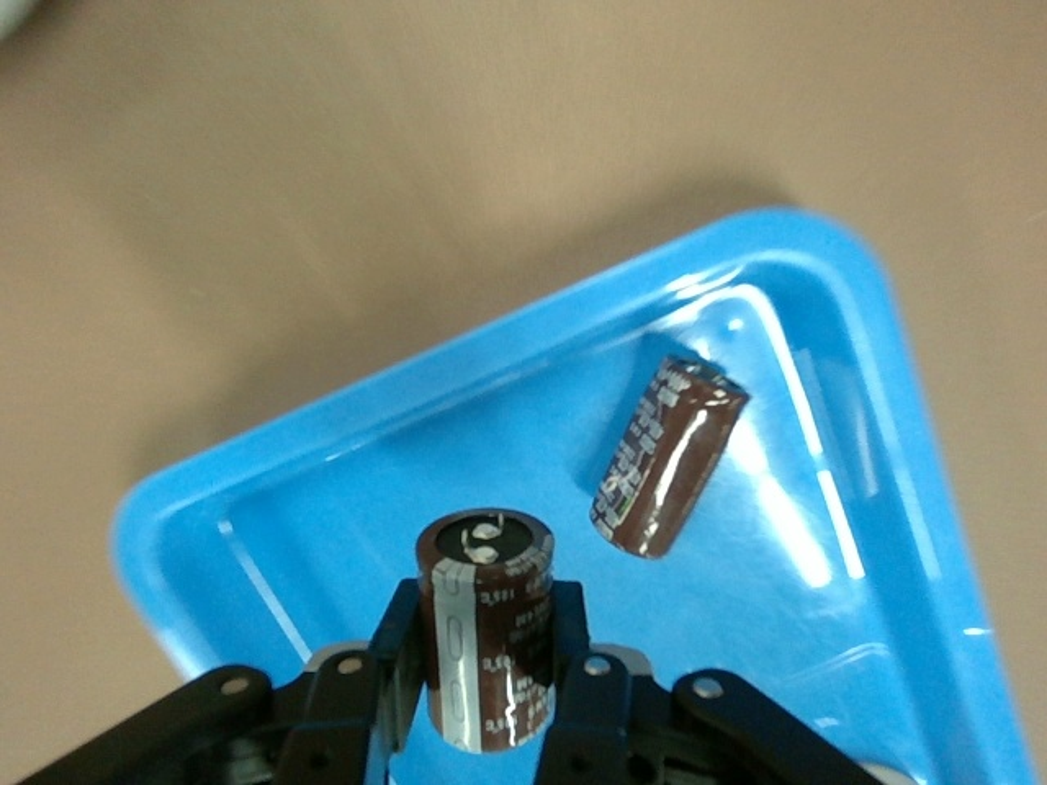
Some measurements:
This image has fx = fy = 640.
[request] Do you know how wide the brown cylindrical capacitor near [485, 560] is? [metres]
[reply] 0.026 metres.
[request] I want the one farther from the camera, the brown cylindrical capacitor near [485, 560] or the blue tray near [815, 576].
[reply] The blue tray.
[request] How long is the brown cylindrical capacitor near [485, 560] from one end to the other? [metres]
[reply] 0.051 metres.
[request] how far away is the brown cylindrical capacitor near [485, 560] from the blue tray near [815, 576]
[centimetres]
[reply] 15.9 centimetres.
